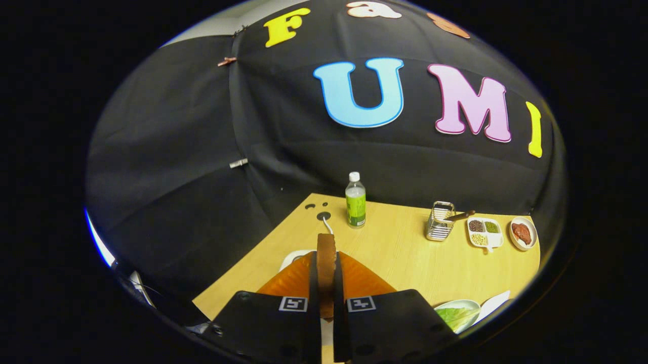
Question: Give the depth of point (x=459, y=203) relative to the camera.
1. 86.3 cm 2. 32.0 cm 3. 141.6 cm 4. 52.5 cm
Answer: 4. 52.5 cm

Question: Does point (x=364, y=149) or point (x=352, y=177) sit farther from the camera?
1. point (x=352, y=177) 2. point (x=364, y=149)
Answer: 2. point (x=364, y=149)

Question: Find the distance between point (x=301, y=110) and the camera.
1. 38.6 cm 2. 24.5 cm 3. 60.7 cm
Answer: 3. 60.7 cm

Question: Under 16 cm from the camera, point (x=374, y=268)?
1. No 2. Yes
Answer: 1. No

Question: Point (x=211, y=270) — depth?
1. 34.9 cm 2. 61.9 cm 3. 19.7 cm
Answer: 2. 61.9 cm

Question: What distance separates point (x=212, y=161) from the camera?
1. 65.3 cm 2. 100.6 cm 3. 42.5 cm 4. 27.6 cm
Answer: 1. 65.3 cm

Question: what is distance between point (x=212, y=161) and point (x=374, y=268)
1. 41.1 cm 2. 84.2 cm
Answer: 2. 84.2 cm

